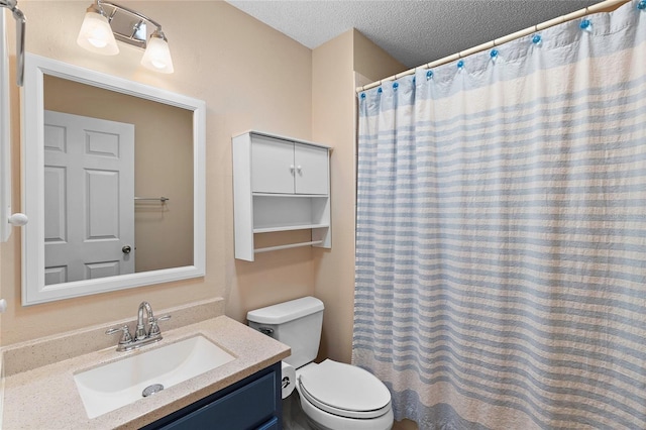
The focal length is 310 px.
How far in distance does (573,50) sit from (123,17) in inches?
69.5

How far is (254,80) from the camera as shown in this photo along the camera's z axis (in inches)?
70.1

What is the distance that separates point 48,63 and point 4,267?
74 centimetres

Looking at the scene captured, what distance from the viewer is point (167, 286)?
4.72ft

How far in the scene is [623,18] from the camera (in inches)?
42.3

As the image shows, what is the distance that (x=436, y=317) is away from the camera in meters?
1.54

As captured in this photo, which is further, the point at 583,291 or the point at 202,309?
the point at 202,309

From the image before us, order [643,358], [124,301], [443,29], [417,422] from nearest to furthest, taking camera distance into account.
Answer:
[643,358] < [124,301] < [417,422] < [443,29]

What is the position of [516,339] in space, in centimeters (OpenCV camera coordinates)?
(83, 53, 133)

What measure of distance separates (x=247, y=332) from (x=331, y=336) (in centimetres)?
78

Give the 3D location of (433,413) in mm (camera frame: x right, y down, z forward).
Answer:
(548, 984, 1542)

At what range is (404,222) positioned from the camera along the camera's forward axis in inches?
64.7

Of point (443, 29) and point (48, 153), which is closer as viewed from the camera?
point (48, 153)

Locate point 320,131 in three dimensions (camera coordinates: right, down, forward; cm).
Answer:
(-2, -55, 207)

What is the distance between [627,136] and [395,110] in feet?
3.14

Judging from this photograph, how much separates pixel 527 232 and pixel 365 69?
4.35 ft

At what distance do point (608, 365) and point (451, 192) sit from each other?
2.82 feet

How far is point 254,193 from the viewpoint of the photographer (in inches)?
63.7

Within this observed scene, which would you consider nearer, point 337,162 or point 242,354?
point 242,354

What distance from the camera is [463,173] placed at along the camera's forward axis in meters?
1.46

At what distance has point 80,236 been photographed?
3.99 feet

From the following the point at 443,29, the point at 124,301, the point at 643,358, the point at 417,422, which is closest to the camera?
the point at 643,358

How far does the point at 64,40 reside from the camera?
1.17 meters
